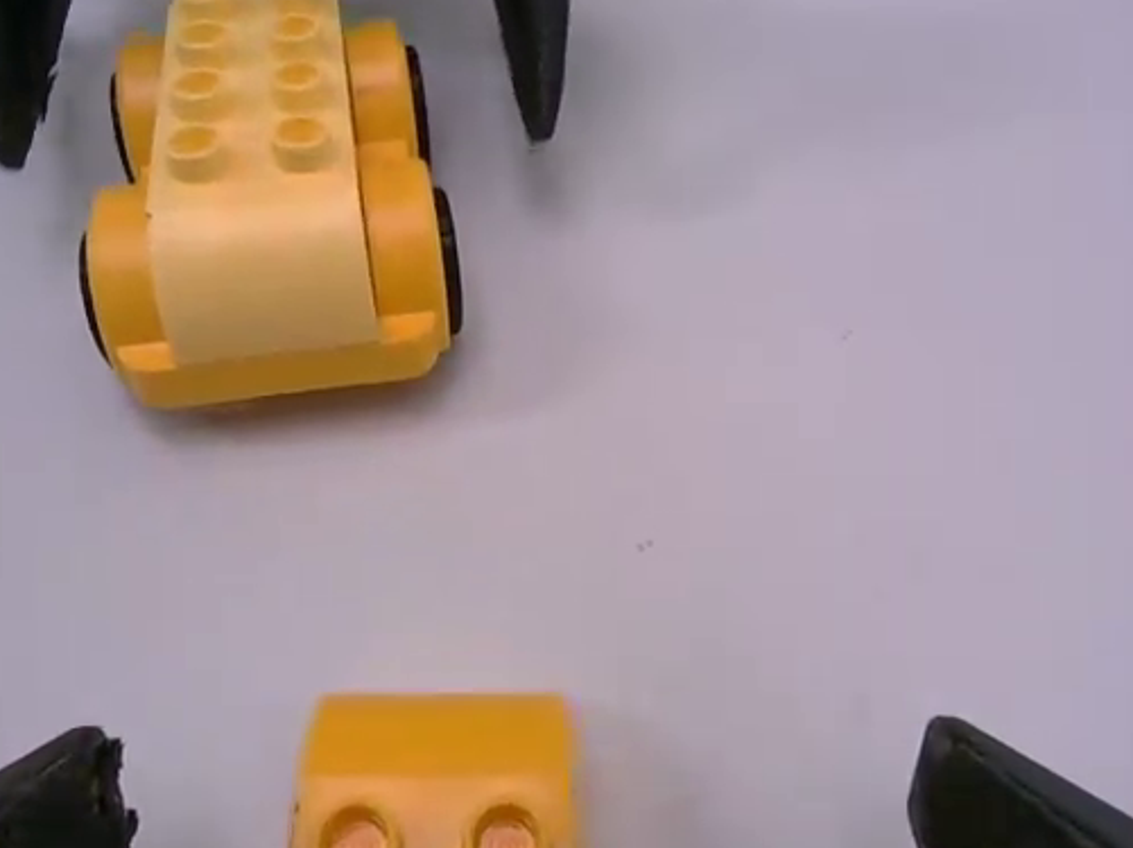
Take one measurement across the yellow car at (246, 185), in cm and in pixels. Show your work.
Real size ≈ 5.4 cm
Endpoints: (96, 205), (428, 163)
Size in pixels = √((428 - 96)² + (205 - 163)²) = 335 px
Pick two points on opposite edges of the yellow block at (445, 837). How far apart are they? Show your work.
Real size ≈ 3.1 cm
Endpoints: (292, 837), (575, 837)
Size in pixels = 575 - 292 = 283 px
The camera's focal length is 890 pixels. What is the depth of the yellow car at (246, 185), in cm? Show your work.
Depth = focal length · real size / size in pixels = 890 · 5.4 / 335 = 14.3 cm
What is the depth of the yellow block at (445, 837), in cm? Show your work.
Depth = focal length · real size / size in pixels = 890 · 3.1 / 283 = 9.7 cm
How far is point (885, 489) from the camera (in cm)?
15.1
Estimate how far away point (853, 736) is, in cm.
12.6
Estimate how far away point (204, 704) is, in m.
0.128
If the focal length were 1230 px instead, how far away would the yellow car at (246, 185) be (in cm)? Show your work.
Depth = focal length · real size / size in pixels = 1230 · 5.4 / 335 = 19.8 cm
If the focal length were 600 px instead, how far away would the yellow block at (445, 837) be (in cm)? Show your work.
Depth = focal length · real size / size in pixels = 600 · 3.1 / 283 = 6.6 cm
